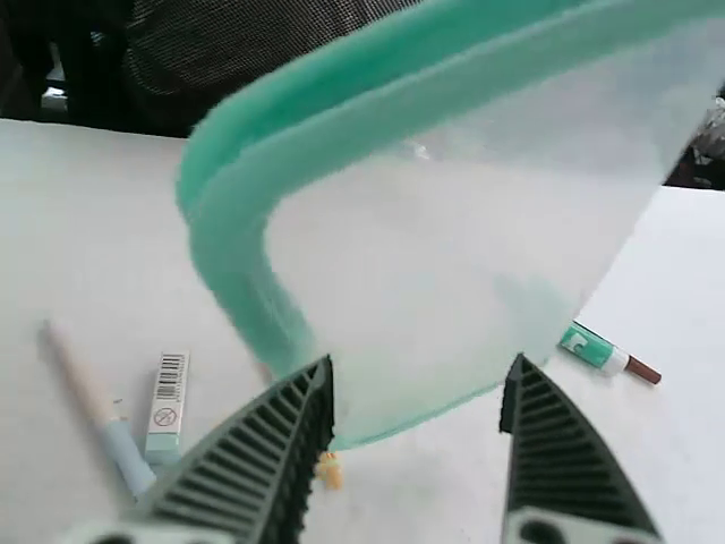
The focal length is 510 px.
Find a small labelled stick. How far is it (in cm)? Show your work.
Pixel: (636, 367)
Endpoints: (628, 363), (660, 379)
Size in the image = sqrt((660 - 628)^2 + (379 - 363)^2) = 36 px
Real size: about 2.3 cm
Distance = focal length * real size / size in the image = 510 * 2.3 / 36 = 32.6 cm
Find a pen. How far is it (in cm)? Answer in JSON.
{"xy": [580, 340], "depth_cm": 34.0}
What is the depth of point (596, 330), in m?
0.36
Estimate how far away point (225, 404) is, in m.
0.28
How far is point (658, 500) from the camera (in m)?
0.28
